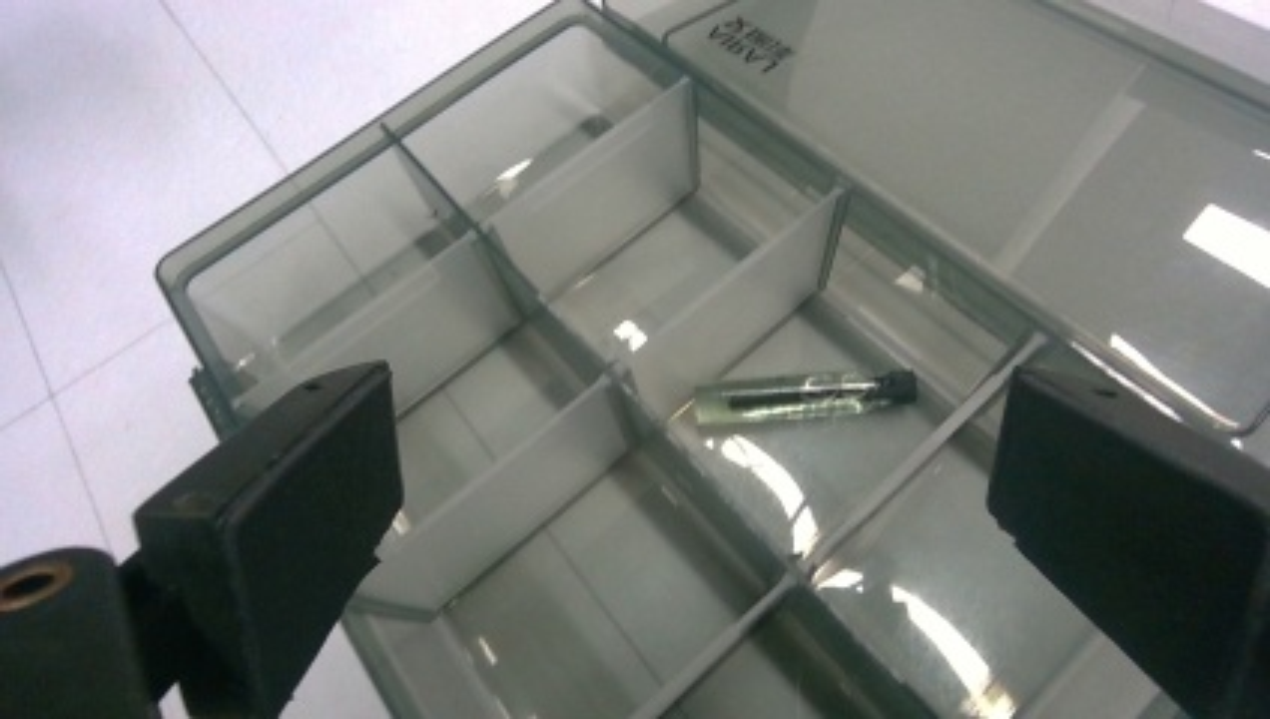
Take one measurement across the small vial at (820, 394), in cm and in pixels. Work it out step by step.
Actual span ≈ 5.2 cm
Edge pixels: (695, 405), (916, 387)
Span in pixels = sqrt((916 - 695)^2 + (405 - 387)^2) = 222 px
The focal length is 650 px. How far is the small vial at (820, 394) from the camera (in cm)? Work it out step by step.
Depth = focal length * actual span / span in pixels = 650 * 5.2 / 222 = 15.2 cm
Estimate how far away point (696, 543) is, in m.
0.148
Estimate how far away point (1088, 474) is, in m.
0.076
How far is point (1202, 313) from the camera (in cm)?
15.9
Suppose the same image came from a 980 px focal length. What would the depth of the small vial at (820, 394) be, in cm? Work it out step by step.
Depth = focal length * actual span / span in pixels = 980 * 5.2 / 222 = 23.0 cm
